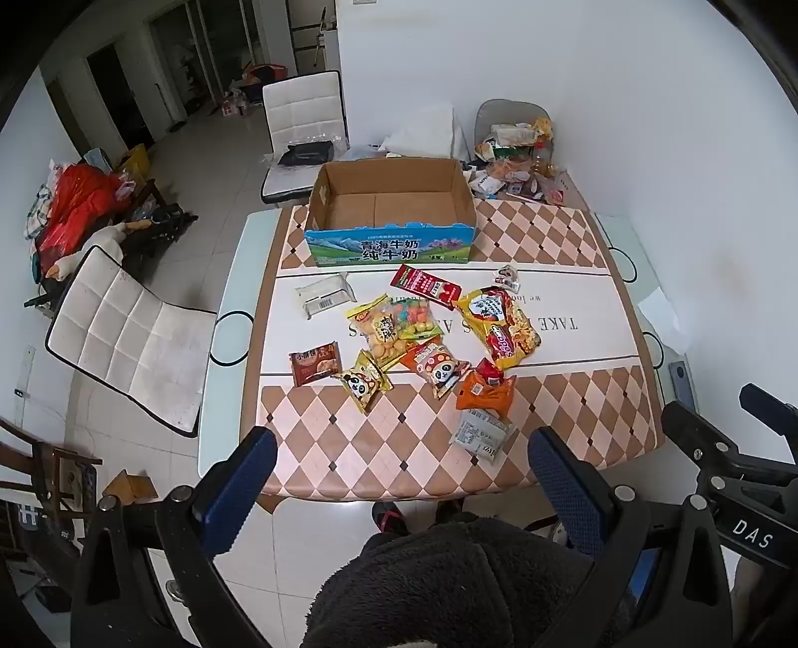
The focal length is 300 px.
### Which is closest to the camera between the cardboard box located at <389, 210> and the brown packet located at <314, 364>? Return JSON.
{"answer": "brown packet"}

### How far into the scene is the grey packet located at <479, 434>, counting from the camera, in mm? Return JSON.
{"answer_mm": 493}

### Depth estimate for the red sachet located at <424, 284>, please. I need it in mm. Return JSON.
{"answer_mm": 607}

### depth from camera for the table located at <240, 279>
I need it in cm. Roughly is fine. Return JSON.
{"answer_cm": 62}

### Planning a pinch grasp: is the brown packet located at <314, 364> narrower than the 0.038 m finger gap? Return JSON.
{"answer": false}

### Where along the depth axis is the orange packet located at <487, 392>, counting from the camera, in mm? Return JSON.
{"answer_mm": 499}

